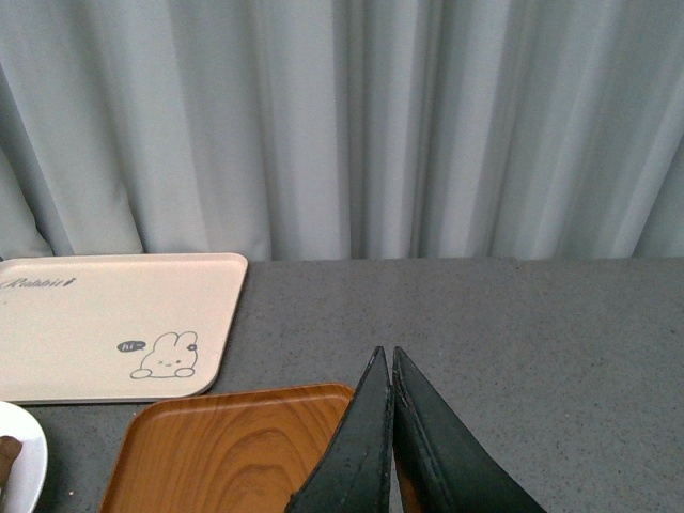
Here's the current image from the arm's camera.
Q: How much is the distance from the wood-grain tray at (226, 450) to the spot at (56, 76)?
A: Approx. 18.2 inches
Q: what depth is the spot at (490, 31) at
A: Approx. 19.7 inches
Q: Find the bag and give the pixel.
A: Not in frame
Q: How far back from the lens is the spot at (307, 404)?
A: Approx. 16.5 inches
